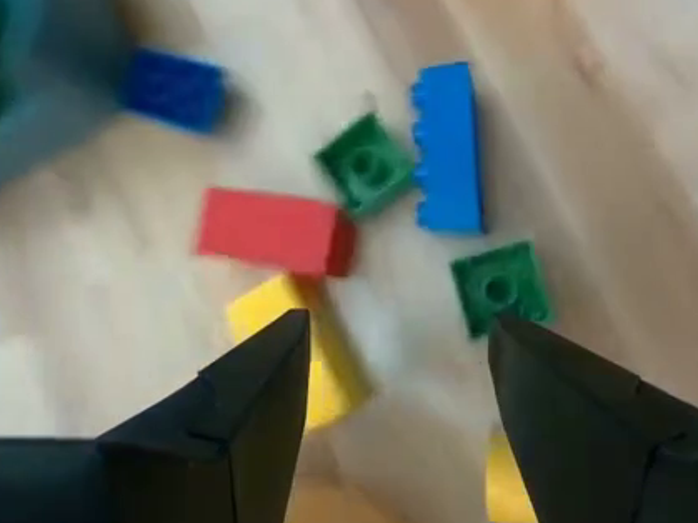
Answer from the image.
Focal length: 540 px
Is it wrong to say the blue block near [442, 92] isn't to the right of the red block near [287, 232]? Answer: yes
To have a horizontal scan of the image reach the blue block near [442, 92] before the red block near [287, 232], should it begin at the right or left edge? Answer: right
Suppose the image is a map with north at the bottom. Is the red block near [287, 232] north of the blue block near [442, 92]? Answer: yes
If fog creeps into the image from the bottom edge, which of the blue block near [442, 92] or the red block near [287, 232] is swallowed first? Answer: the red block
